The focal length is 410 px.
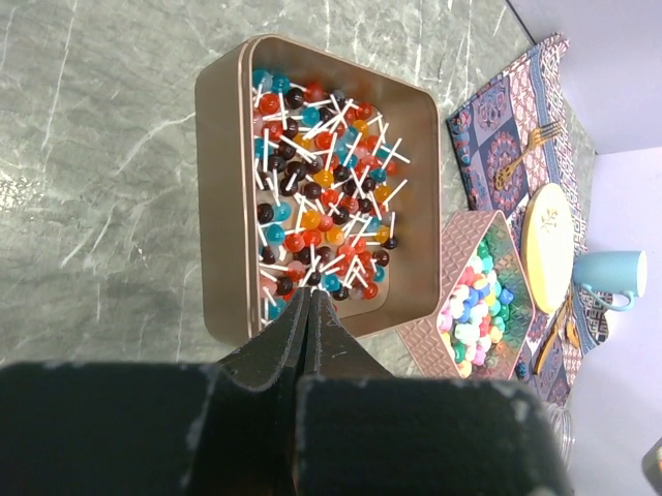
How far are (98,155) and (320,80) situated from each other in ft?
0.513

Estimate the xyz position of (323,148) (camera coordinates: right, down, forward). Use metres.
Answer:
(-0.005, -0.078, 0.310)

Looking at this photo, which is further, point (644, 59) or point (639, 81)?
point (639, 81)

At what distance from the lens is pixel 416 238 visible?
1.167ft

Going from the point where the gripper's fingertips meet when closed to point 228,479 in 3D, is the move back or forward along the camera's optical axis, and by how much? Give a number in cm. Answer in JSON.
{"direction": "back", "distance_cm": 10.6}

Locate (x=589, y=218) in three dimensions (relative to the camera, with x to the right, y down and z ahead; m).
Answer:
(0.554, -0.068, 0.856)

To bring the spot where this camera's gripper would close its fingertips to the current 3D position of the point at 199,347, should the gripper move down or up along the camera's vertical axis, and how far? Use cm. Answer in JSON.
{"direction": "down", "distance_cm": 4.4}

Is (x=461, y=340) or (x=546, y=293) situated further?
(x=546, y=293)

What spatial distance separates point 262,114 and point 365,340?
21.1cm

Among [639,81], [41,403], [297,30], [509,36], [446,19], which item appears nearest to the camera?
[41,403]

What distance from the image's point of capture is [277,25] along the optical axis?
11.44 inches

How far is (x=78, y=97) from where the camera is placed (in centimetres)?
20.7

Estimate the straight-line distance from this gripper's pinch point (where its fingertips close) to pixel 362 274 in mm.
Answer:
194

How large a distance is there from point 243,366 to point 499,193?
52.8 cm

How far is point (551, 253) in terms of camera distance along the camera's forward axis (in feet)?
2.149

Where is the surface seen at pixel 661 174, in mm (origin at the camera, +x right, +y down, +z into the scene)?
(668, -154, 806)

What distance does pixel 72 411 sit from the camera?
31 mm

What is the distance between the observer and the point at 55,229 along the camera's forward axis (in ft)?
0.661

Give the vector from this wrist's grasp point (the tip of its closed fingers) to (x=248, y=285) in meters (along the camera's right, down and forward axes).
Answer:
(-0.038, 0.001, 0.070)

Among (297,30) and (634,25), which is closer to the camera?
(297,30)

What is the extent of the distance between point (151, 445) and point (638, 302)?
3.228 feet

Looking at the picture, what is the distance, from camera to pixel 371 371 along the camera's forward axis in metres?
0.077

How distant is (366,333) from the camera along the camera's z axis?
28.1 cm

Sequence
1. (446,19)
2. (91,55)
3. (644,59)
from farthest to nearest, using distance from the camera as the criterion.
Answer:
(644,59) → (446,19) → (91,55)

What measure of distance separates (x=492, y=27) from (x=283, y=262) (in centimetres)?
44.6

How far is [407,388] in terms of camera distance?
0.108 ft
